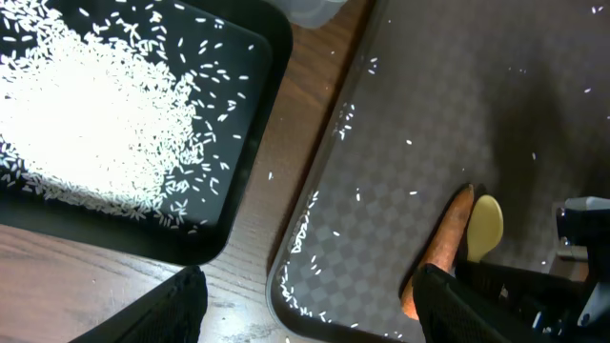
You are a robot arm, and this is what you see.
Compute the x-y correction (tool frame, no approach) needed to point the gripper at the black tray located at [254, 25]. (Unit: cm) Leave out the unit. Count left and up as positive. Answer: (3.9, 6.9)
I want to know the distance between the gripper fingertips and the brown stick. (Unit: cm) Leave out the unit. Answer: 21.4
After a 30 centimetres push forward along its pointing axis, is the end effector still shy of the black tray located at [254, 25]? (Y/N) Answer: N
